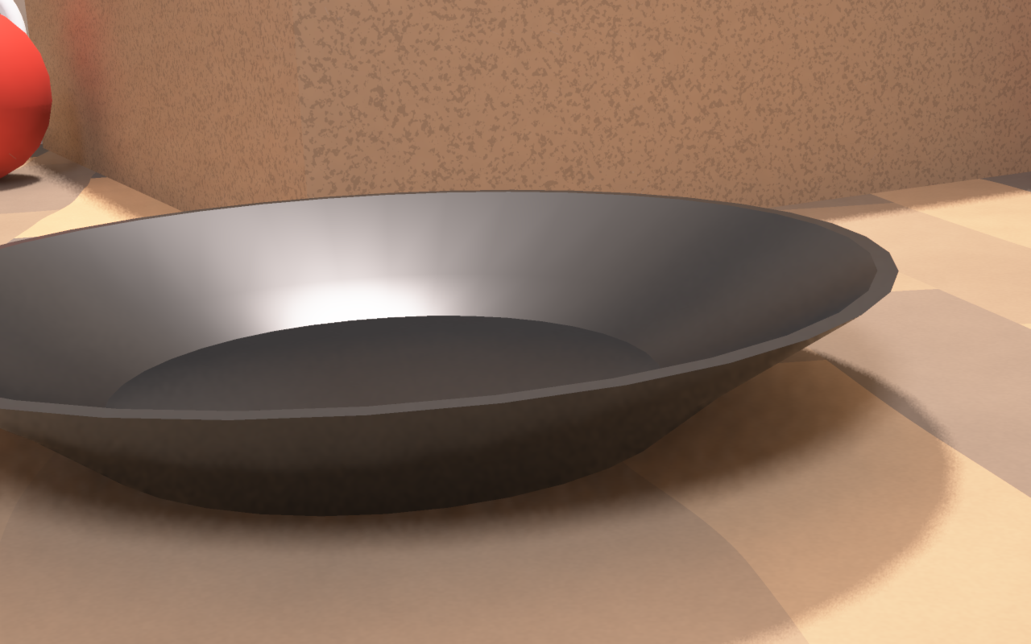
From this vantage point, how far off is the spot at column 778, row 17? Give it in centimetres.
38.6
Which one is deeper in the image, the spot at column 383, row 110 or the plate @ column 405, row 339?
spot at column 383, row 110
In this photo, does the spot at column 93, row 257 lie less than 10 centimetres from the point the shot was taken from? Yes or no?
No
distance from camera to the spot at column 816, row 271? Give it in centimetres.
21.4
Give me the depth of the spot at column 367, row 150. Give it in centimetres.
33.1
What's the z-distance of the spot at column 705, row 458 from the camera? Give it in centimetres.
18.6
